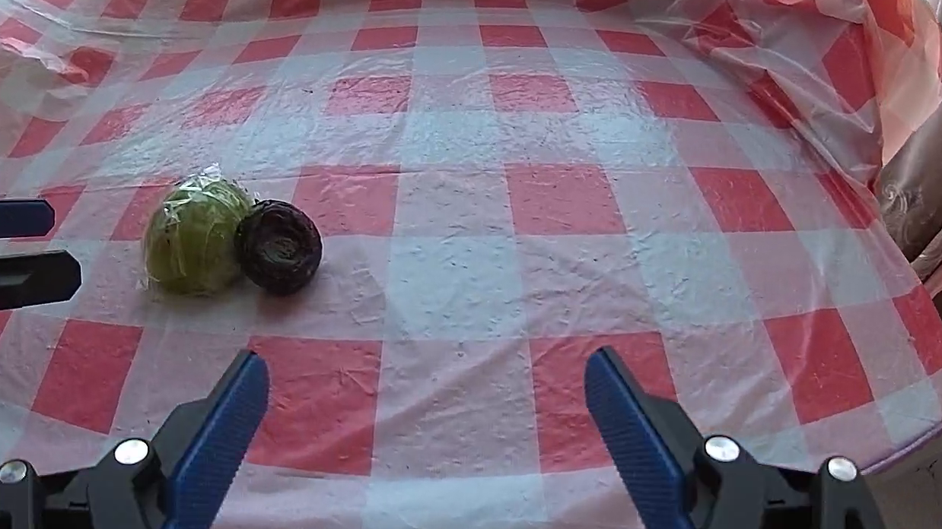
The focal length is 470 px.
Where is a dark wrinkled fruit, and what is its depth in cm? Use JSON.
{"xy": [279, 249], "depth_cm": 19.0}
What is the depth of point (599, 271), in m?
0.199
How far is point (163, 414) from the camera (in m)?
0.157
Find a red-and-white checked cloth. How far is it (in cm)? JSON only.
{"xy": [563, 112], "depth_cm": 29.3}
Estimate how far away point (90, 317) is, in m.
0.191
